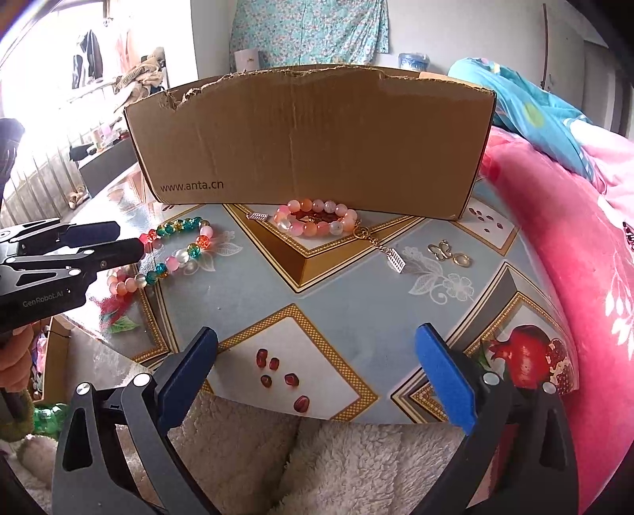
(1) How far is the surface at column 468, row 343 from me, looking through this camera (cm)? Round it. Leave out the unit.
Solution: 11
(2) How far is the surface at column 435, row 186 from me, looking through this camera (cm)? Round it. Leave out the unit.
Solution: 17
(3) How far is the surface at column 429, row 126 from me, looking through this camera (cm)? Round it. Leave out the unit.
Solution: 13
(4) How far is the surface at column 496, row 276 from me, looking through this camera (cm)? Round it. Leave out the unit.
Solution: 14
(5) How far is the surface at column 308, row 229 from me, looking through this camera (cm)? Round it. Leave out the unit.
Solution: 17
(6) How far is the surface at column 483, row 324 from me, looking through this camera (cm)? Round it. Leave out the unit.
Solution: 11
